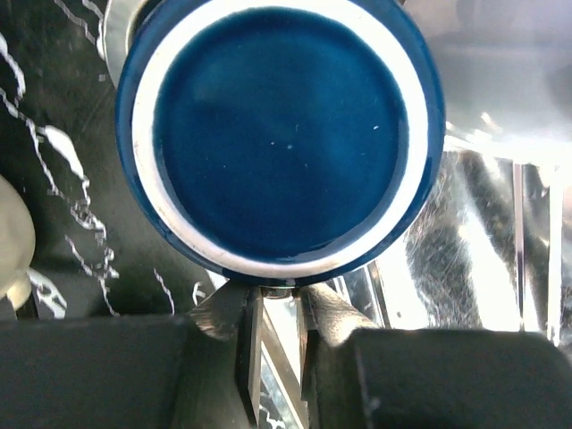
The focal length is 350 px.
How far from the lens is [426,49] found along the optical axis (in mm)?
78

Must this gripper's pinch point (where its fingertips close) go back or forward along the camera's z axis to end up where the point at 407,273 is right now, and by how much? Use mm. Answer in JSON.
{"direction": "forward", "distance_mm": 56}

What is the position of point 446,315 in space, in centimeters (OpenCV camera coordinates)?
(10.1, 6.2, 22.1)

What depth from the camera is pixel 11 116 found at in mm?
157

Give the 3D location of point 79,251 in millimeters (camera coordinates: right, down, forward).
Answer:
(-112, 18, 187)

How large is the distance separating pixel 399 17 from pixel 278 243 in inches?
2.34

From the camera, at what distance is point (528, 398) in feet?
0.10

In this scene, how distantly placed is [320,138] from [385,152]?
1.6 centimetres

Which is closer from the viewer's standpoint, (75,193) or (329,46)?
(329,46)

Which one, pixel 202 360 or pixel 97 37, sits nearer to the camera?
pixel 202 360

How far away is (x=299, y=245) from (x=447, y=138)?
0.12 m

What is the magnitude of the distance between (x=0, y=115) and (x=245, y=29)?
0.478 ft

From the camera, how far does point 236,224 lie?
0.298 feet

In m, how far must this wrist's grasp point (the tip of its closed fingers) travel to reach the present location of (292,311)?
0.07

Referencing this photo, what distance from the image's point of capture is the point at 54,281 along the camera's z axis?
7.65 inches

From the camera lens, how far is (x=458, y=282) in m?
0.21

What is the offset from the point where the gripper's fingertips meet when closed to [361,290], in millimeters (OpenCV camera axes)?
(46, 24, 59)

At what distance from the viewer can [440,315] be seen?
22.1 cm

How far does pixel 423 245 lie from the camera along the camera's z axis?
0.649ft

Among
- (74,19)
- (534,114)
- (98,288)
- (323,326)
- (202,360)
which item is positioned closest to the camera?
(202,360)

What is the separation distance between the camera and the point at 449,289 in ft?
0.70

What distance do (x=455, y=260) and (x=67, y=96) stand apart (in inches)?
8.60

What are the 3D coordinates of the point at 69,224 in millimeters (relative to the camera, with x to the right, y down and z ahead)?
(-114, 4, 180)

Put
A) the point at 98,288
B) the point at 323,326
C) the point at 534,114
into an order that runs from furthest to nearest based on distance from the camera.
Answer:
the point at 98,288 → the point at 534,114 → the point at 323,326

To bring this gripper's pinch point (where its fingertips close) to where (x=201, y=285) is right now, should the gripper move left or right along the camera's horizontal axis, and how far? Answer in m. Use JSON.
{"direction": "left", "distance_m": 0.048}

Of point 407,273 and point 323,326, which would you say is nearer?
point 323,326

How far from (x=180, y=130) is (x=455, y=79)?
13.6 centimetres
